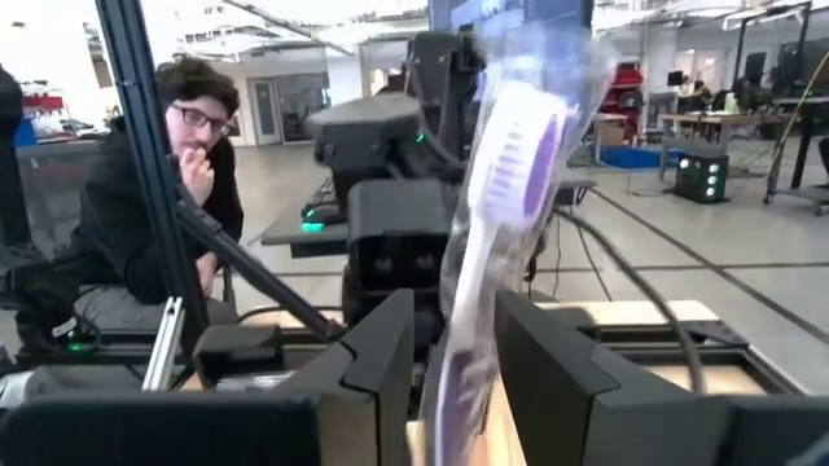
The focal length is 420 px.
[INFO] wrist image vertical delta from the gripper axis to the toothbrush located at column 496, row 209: 0.9 inches up.
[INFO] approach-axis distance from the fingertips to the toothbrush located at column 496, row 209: 0.3 inches.
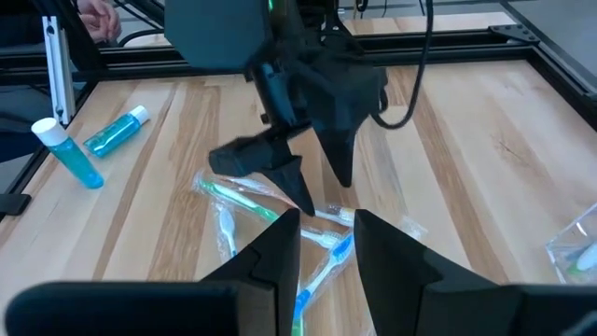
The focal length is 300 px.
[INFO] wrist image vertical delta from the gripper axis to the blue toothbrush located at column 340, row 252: 4.9 inches down.
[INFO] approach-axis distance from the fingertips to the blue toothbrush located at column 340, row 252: 5.9 inches.
